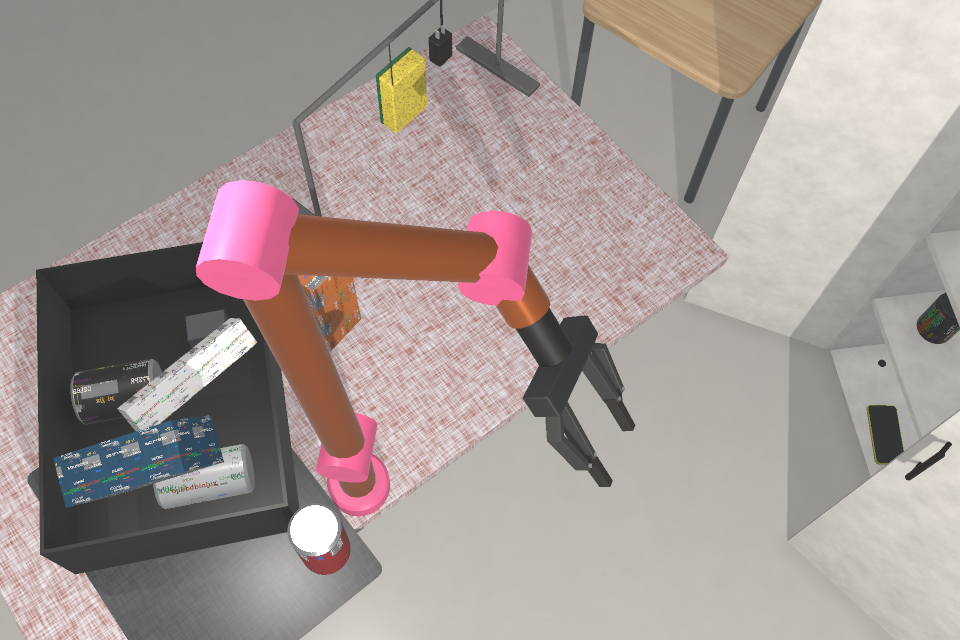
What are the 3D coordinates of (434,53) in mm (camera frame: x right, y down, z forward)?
(-67, -395, 1440)

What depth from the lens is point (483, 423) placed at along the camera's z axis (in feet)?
4.548

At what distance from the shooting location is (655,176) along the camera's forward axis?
260.7 cm

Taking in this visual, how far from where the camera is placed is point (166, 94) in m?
2.694

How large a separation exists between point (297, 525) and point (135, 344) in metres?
0.423

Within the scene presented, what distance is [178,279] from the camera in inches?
56.48

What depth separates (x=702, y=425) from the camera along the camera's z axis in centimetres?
230.2

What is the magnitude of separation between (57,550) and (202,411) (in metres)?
0.279

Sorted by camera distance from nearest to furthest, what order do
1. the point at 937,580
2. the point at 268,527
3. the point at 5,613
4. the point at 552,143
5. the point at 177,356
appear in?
the point at 268,527 < the point at 177,356 < the point at 552,143 < the point at 937,580 < the point at 5,613

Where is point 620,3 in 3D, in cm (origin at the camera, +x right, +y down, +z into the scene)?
(32.7, -73.7, 226.3)

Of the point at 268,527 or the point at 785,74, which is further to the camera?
the point at 785,74

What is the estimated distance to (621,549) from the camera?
7.121 ft

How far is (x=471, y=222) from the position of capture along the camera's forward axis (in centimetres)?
93.7

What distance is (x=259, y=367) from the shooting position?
141.3 centimetres

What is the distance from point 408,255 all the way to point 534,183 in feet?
2.523

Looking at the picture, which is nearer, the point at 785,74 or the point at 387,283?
the point at 387,283

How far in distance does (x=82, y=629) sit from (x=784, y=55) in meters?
2.097
